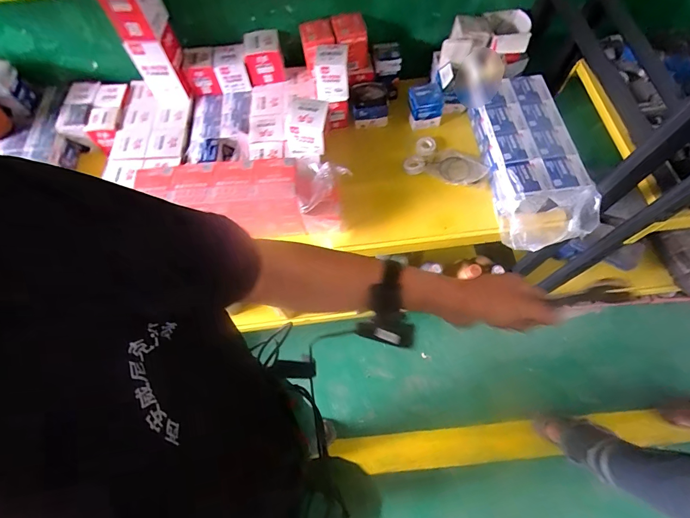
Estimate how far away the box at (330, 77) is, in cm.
86.6
